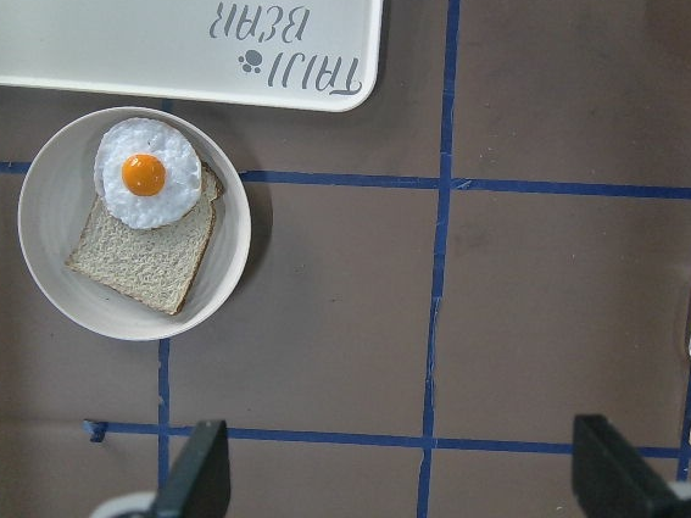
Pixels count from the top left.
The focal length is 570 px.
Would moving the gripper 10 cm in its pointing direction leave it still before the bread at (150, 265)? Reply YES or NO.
YES
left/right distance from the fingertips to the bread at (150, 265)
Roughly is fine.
19 cm left
